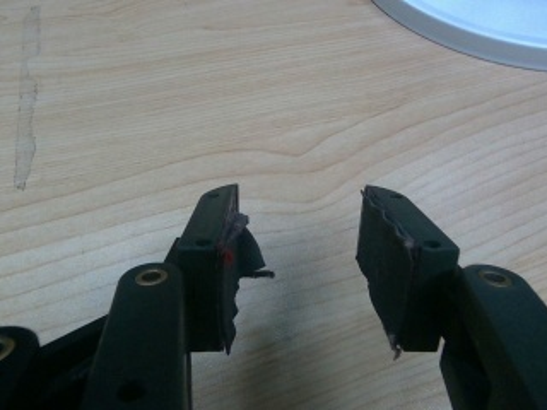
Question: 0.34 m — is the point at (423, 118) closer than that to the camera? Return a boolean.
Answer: True

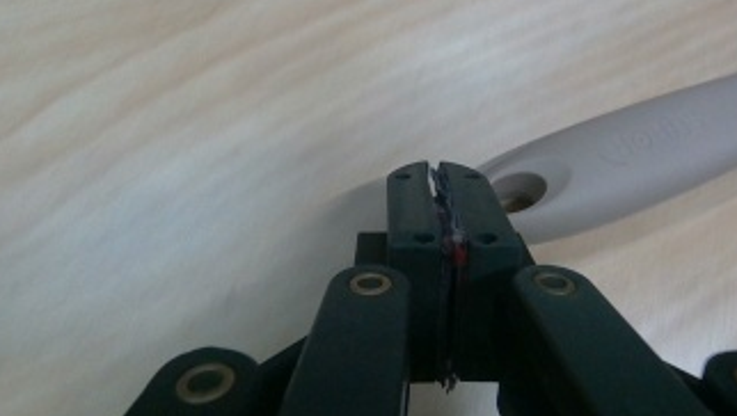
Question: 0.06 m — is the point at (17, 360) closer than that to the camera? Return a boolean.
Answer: False

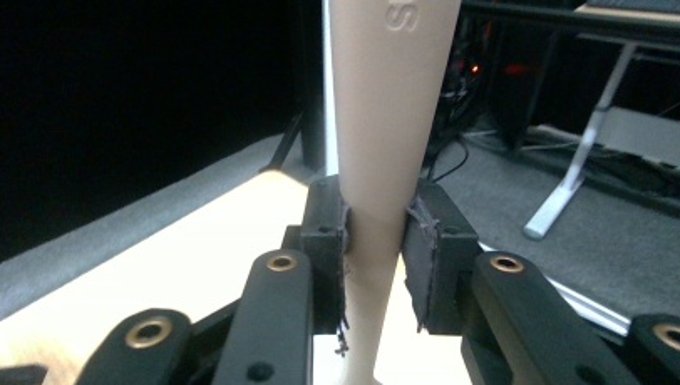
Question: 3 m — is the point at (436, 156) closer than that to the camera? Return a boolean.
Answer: True

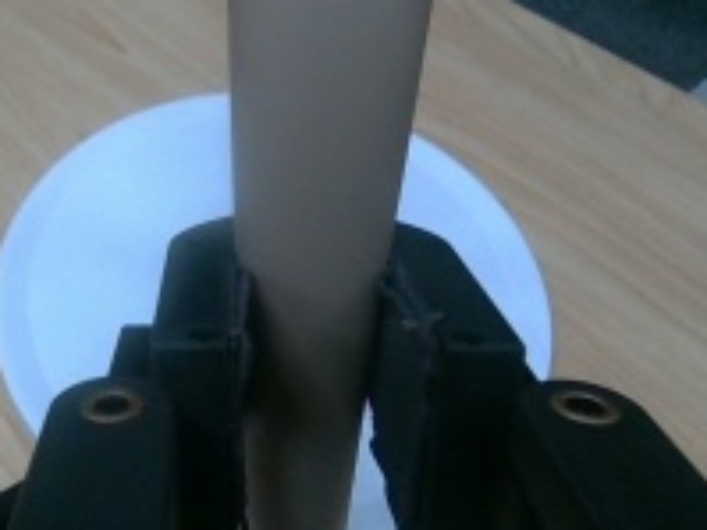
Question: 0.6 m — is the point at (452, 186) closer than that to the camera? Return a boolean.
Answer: True

